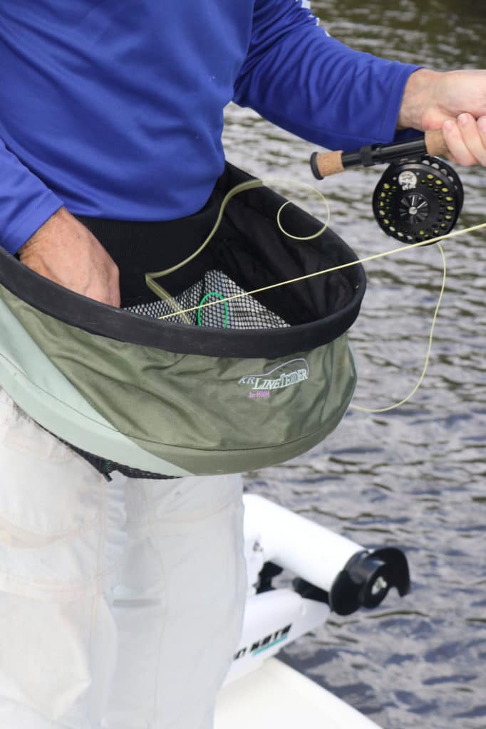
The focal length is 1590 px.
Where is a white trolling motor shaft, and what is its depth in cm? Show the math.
Pixel: (323, 557)
Edge pixels: (245, 519), (401, 595)
Span in pixels = √((401 − 245)² + (595 − 519)²) = 174 px
Real span ≈ 29.0 cm
Distance = focal length × real span ÷ span in pixels = 1590 × 29.0 ÷ 174 = 265.0 cm
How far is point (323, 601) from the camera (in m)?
2.692
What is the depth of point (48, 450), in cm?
171.4
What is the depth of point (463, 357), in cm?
380.9
